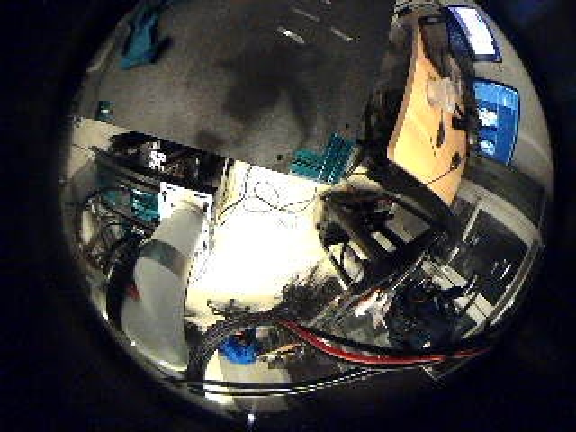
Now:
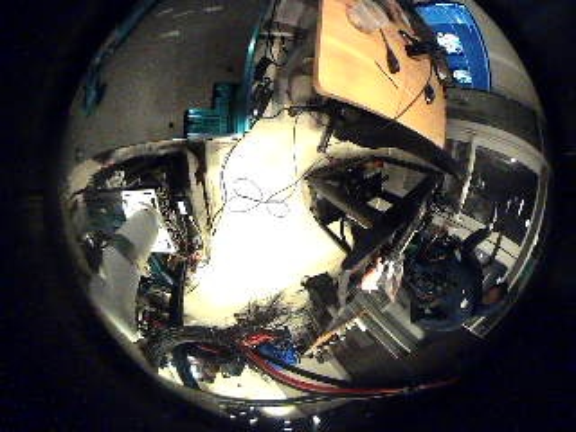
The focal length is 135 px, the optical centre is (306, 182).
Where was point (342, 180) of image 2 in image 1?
[356, 210]
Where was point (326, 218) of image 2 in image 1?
[329, 239]
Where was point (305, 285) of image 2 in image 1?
[284, 293]
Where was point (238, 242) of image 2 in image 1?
[240, 237]
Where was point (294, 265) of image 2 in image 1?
[282, 272]
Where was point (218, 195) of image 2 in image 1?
[237, 190]
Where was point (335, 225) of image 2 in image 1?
[336, 248]
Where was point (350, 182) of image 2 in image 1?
[361, 213]
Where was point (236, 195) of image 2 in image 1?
[255, 196]
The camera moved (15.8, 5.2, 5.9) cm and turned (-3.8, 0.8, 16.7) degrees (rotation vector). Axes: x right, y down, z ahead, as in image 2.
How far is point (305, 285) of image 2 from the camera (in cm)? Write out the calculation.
Match in image 1: (284, 293)
Lens distortion: too large to triangulate
Estimated depth ≈ 176.7 cm
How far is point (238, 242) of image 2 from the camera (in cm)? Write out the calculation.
Match in image 1: (240, 237)
Lens distortion: too large to triangulate
Estimated depth ≈ 112.8 cm
